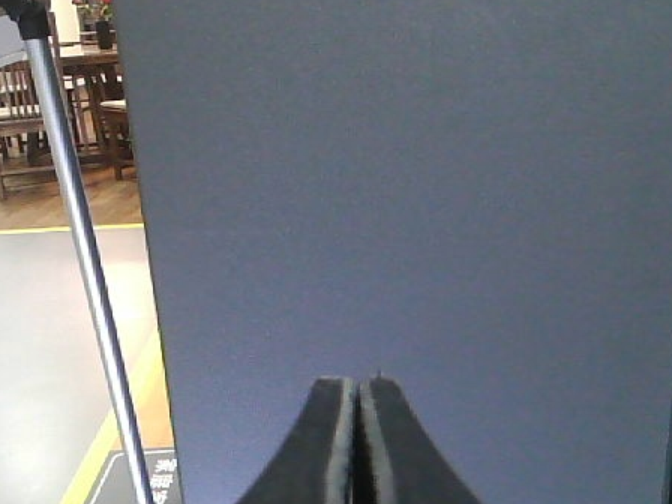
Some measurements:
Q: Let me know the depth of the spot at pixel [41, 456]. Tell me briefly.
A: About 71.5 inches from the camera.
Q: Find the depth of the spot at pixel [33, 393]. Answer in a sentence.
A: The camera is 81.9 inches from the spot at pixel [33, 393].
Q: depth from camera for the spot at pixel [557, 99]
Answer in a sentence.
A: That's 19.3 inches.
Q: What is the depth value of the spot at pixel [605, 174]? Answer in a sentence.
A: That's 19.9 inches.
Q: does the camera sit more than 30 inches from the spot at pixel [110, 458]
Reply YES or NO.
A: YES
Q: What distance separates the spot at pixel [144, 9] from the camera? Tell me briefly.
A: 18.7 inches from the camera.
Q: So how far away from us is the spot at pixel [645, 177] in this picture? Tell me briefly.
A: Looks like 19.8 inches.
